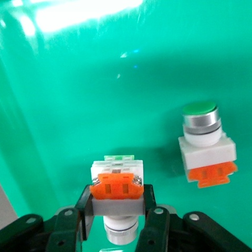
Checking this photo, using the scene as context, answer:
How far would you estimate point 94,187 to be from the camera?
0.456ft

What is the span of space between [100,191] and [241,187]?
13.8 cm

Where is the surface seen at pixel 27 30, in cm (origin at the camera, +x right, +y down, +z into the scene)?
(-7.2, -7.0, 15.0)

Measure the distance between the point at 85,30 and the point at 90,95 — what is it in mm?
48

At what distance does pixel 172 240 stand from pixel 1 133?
0.475 feet

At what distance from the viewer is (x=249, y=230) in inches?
8.23

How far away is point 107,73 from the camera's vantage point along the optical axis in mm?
158

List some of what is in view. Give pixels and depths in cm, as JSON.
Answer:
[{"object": "green tray floor", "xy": [68, 79], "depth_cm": 16.2}]

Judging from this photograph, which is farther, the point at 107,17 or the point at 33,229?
the point at 107,17

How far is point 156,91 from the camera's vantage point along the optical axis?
161mm

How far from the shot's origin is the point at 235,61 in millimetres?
148

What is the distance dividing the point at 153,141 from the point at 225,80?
0.076 m

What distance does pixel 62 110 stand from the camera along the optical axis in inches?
6.78

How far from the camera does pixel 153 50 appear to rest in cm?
14.9

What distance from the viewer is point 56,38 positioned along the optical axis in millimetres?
151

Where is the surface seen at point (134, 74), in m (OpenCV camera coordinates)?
(0.007, -0.040, 0.157)

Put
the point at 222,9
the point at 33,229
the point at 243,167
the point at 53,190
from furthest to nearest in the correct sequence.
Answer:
the point at 53,190, the point at 243,167, the point at 222,9, the point at 33,229

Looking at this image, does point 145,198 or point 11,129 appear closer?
point 145,198
